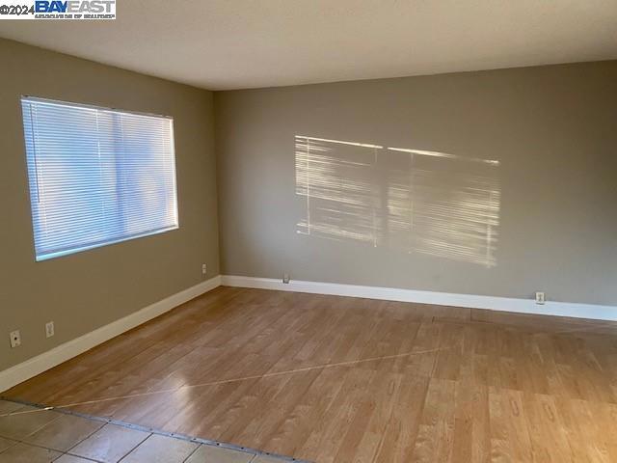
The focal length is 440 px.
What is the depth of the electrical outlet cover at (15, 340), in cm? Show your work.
Opposite edges: (14, 330), (16, 347)
Actual size ≈ 11.6 cm
Size in pixels = √((16 − 14)² + (347 − 330)²) = 17 px
Depth = focal length × actual size ÷ size in pixels = 440 × 11.6 ÷ 17 = 300.2 cm
